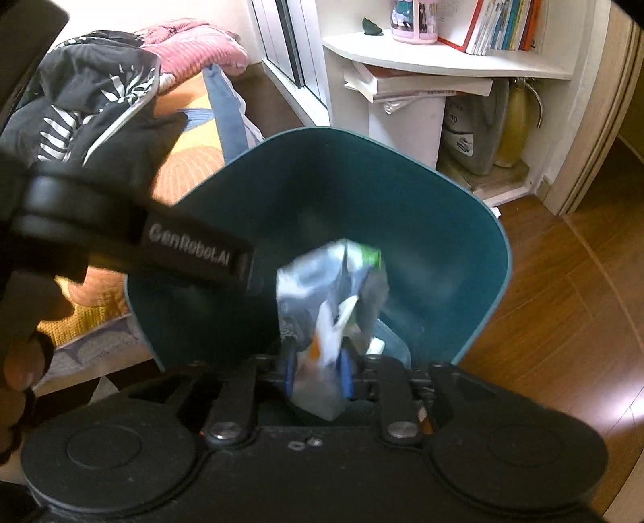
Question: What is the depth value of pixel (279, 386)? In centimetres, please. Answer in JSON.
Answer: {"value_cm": 9}

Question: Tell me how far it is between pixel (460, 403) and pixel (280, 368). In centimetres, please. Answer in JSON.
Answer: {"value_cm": 6}

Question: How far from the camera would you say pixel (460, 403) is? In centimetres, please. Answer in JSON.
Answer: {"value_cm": 6}

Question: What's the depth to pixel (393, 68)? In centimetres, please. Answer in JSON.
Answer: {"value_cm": 45}

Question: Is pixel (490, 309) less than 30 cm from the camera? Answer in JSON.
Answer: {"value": true}

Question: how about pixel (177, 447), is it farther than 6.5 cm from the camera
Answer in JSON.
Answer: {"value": false}

